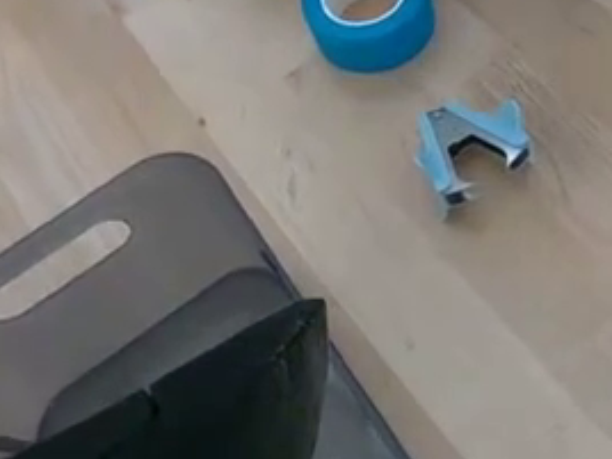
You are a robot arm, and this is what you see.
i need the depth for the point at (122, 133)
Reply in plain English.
I'd say 39.3 centimetres.

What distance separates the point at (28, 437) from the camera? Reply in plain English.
Its depth is about 32.8 centimetres.

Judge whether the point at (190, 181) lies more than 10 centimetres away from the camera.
yes

